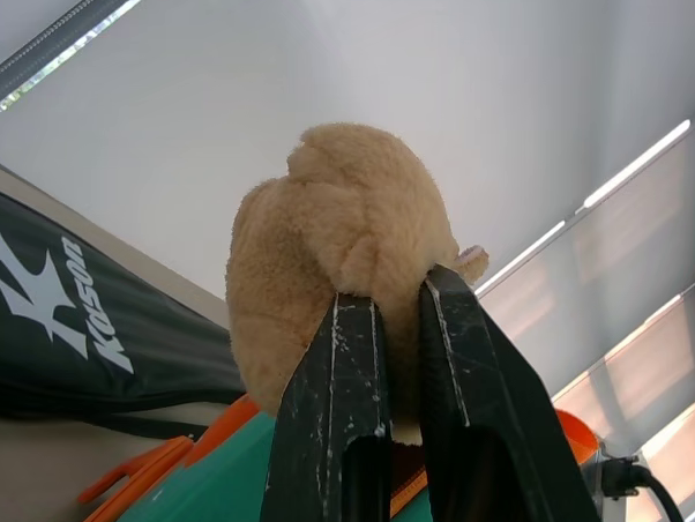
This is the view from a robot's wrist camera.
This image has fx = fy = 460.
**which is deeper the plush at (339, 225) or the surface at (268, 485)
A. the plush at (339, 225)
B. the surface at (268, 485)**
A. the plush at (339, 225)

**Camera distance of the surface at (327, 394)?
A. 13.2cm
B. 6.3cm**
B. 6.3cm

**Of the two, the surface at (382, 357) and the surface at (322, 151), which one is farther back?
A. the surface at (382, 357)
B. the surface at (322, 151)**
B. the surface at (322, 151)

